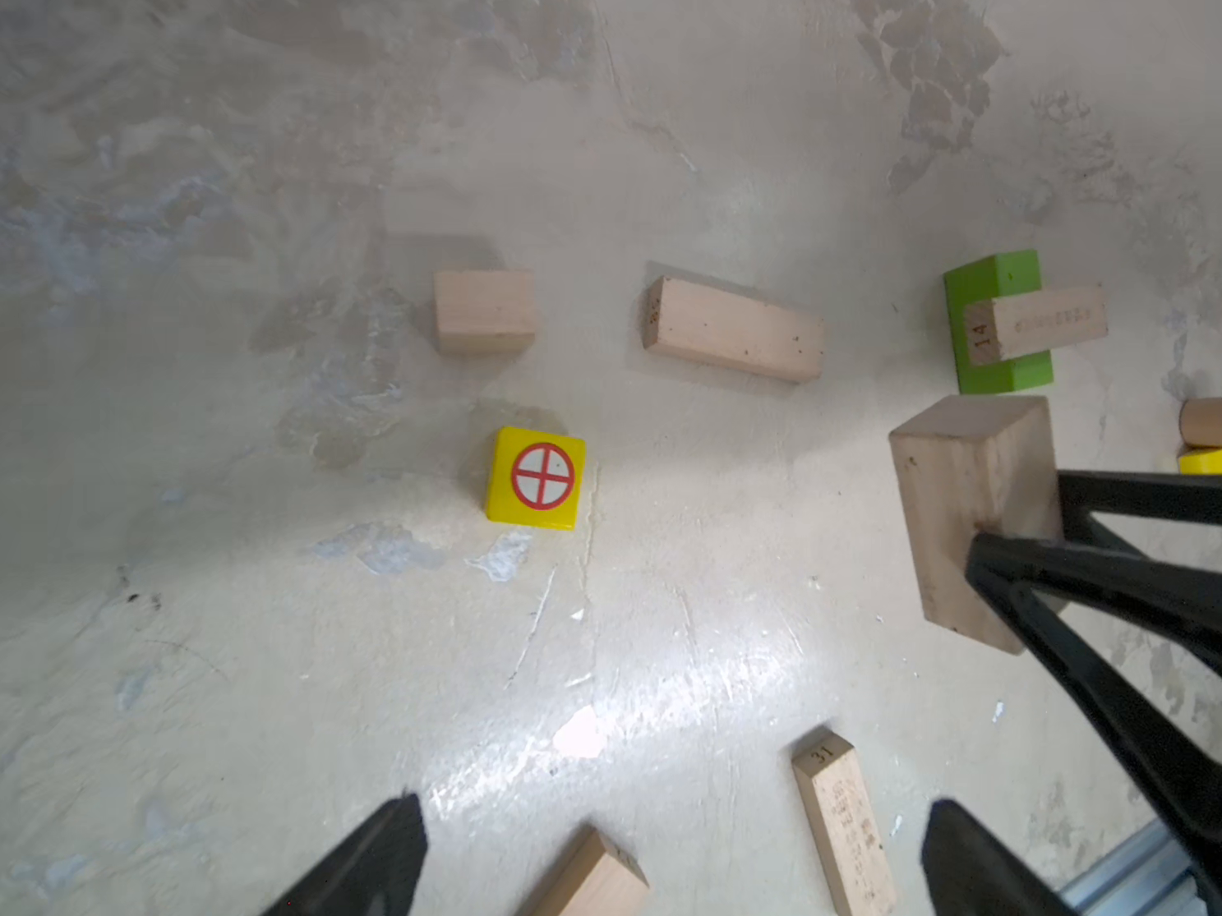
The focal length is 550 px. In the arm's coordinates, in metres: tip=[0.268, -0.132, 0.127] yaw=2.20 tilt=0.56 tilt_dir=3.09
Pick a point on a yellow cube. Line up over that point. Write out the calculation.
Yellow cube: at (537, 466)
Where the gripper would land: (549, 596)
Gap right in the picture ~ -0.006 m
Gap up in the picture ~ 0.046 m
Picture right, in the arm's axes = (cos(yaw), sin(yaw)) = (cos(2.20), sin(2.20)) = (-0.589, 0.808)
Picture up, in the arm's axes = (-sin(yaw), cos(yaw)) = (-0.808, -0.589)
Move = gap right * picture right + gap up * picture up = -0.006 * (-0.589, 0.808) + 0.046 * (-0.808, -0.589) = (-0.034, -0.032) m
Target = tip + move = (0.268, -0.132) + (-0.034, -0.032) = (0.234, -0.164) m
Length of the move = sqrt((-0.034)**2 + (-0.032)**2) = 0.047 m
Lined up already (within 0.02 m)? 0.047 >= 0.02, so no
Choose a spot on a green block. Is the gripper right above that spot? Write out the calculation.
Green block: at (1003, 274)
Where the gripper would land: (549, 596)
Gap right in the picture ~ 0.206 m
Gap up in the picture ~ 0.126 m
Picture right, in the arm's axes = (cos(yaw), sin(yaw)) = (cos(2.20), sin(2.20)) = (-0.589, 0.808)
Picture up, in the arm's axes = (-sin(yaw), cos(yaw)) = (-0.808, -0.589)
Move = gap right * picture right + gap up * picture up = 0.206 * (-0.589, 0.808) + 0.126 * (-0.808, -0.589) = (-0.223, 0.092) m
Target = tip + move = (0.268, -0.132) + (-0.223, 0.092) = (0.045, -0.040) m
Length of the move = sqrt((-0.223)**2 + 0.092**2) = 0.241 m
Lined up (within 0.02 m)? 0.241 >= 0.02, so no
